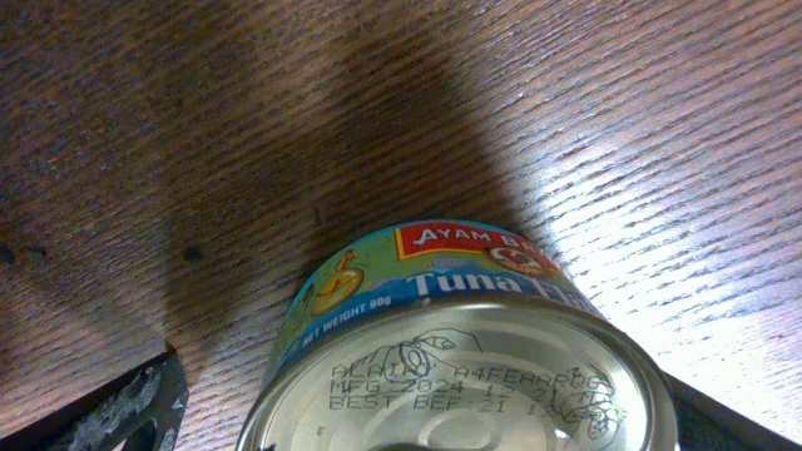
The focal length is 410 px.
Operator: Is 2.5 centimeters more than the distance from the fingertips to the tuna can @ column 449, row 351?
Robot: No
